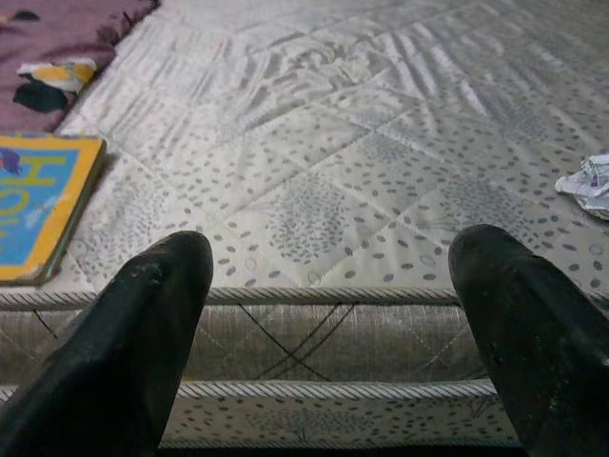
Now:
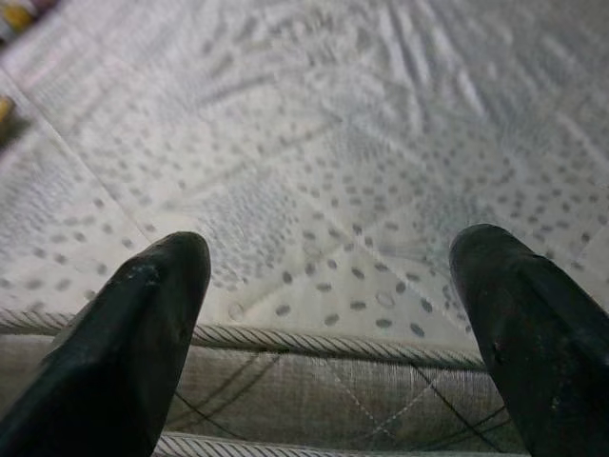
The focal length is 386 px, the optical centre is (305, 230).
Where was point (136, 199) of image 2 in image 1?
[215, 205]
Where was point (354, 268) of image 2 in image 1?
[399, 240]
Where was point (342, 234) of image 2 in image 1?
[385, 216]
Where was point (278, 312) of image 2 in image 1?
[346, 276]
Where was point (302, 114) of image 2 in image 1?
[335, 128]
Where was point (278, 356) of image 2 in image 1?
[352, 307]
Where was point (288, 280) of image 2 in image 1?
[350, 252]
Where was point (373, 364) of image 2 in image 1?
[426, 306]
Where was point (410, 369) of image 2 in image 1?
[455, 308]
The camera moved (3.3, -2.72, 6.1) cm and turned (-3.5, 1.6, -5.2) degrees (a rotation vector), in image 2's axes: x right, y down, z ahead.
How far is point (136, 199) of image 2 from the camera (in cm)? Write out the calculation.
Match in image 1: (215, 205)
Lens distortion: small
With the camera's turn undone = (215, 205) rotated by (3.5, -1.6, 5.2) degrees = (207, 172)
Shift in x = 207 - 136 = 71 px
Pixels from centre = 207 - 305 = -98 px
Depth = (focal length * move right - pixels from centre * move ahead) / shift = (386 * 3.3 - (-98) * 6.1) / 71 = (1273.8 - (-597.8)) / 71 = 1871.6 / 71 = 26.4 cm
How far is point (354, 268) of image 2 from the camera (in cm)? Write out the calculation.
Match in image 1: (399, 240)
Lens distortion: small
With the camera's turn undone = (399, 240) rotated by (3.5, -1.6, 5.2) degrees = (387, 224)
Shift in y = 224 - 268 = -44 px
Pixels from centre = 224 - 230 = -6 px
Depth = (focal length * move down - pixels from centre * move ahead) / shift = (386 * (-2.72) - (-6) * 6.1) / (-44) = (-1049.92 - (-36.6)) / (-44) = -1013.32 / (-44) = 23.0 cm
